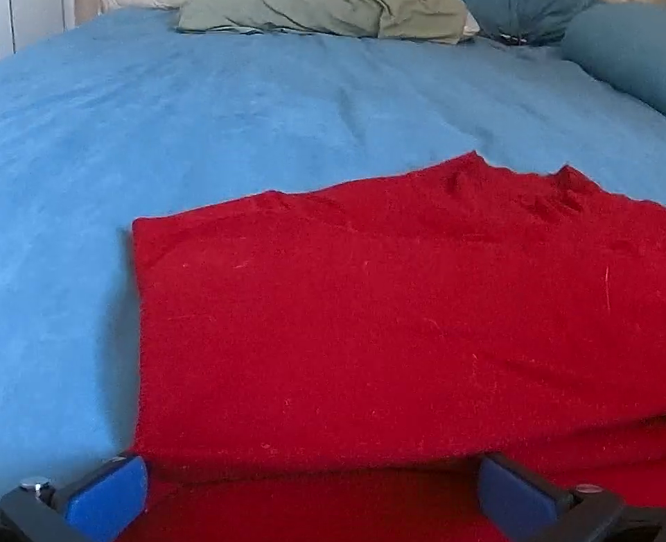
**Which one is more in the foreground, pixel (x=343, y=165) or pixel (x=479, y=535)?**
The closer one is pixel (x=479, y=535).

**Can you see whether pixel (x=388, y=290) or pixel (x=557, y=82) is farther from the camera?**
The farther one is pixel (x=557, y=82).

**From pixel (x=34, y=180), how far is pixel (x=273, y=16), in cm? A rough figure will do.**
Just about 87 centimetres.

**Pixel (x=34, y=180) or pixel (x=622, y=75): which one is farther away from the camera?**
Pixel (x=622, y=75), I'd say.

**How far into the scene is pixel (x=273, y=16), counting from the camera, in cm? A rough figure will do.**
Somewhere near 101 centimetres.

